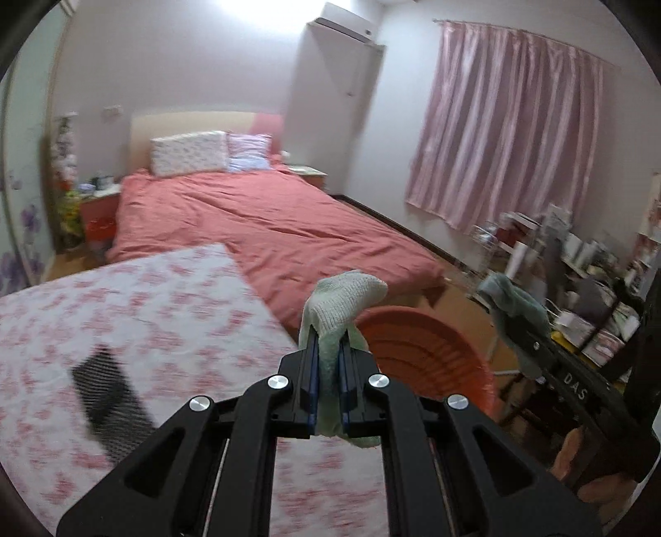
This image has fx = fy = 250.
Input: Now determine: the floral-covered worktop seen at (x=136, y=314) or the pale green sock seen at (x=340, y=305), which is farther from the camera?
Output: The floral-covered worktop is further.
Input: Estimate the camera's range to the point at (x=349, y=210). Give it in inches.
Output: I'd say 63.8 in.
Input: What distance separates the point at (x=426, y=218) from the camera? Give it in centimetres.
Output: Close to 253.8 cm.
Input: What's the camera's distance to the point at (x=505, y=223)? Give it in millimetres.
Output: Roughly 1527 mm from the viewpoint.
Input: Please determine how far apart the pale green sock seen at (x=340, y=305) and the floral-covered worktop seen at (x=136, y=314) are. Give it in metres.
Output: About 0.333 m, straight-line.
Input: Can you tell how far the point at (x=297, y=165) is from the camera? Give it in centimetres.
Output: The camera is 271.9 cm from the point at (x=297, y=165).
